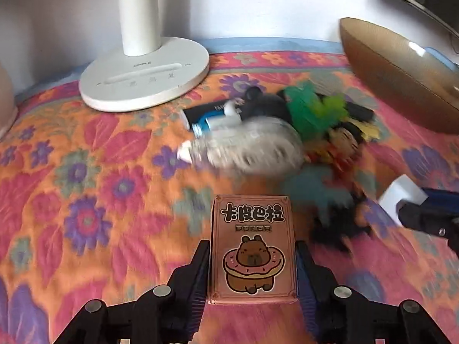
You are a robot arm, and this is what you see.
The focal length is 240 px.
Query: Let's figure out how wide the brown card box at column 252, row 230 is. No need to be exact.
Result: 0.04m.
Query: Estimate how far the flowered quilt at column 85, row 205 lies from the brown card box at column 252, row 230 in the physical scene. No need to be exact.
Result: 0.12m.
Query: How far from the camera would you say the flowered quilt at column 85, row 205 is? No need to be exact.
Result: 0.14m.
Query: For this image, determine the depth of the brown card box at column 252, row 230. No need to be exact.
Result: 0.11m.
